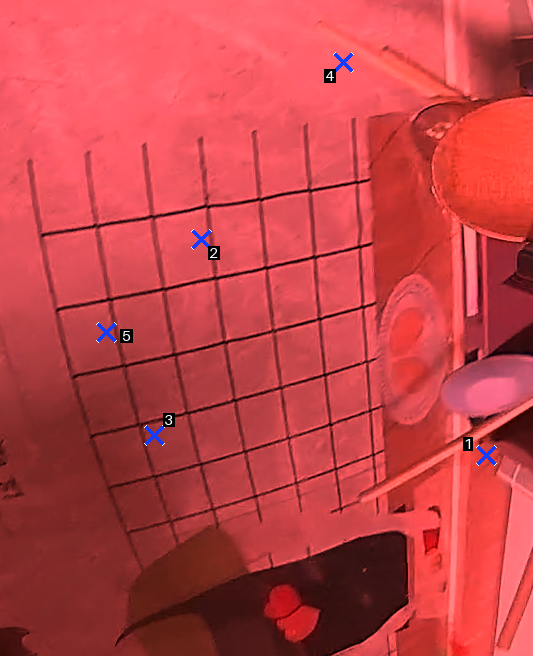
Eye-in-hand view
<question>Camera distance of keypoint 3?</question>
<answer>about 0.369 m</answer>
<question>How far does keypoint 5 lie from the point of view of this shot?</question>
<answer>about 0.334 m</answer>
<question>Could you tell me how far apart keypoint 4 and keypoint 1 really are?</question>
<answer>about 0.327 m</answer>
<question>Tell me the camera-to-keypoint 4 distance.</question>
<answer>about 0.318 m</answer>
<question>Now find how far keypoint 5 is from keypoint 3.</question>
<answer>about 0.074 m</answer>
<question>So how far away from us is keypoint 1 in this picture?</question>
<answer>about 0.471 m</answer>
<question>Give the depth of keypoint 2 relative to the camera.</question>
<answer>about 0.332 m</answer>
